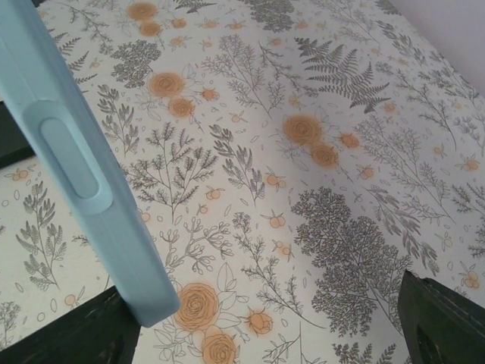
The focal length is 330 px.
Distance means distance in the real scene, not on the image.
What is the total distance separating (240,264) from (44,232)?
0.180m

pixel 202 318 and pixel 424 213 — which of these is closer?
pixel 202 318

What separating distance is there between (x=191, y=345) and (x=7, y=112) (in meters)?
0.303

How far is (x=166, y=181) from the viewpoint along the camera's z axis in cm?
33.6

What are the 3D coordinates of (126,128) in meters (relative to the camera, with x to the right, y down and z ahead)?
(-0.125, -0.057, 0.367)

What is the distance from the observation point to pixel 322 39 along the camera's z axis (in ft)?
1.496

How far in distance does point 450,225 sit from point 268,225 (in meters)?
0.191

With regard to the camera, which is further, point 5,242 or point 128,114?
point 128,114

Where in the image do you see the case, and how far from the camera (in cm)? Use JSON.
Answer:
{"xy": [69, 159], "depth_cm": 7.6}

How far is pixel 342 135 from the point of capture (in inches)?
14.68

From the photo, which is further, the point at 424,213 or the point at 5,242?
the point at 424,213

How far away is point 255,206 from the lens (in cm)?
32.6

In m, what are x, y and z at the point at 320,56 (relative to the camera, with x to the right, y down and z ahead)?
(0.108, -0.171, 0.438)

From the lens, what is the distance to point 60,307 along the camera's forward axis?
0.277m

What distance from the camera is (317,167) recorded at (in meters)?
0.350

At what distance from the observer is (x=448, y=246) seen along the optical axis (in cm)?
30.9

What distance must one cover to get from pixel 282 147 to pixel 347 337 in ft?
0.657

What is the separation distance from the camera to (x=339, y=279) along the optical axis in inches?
11.46
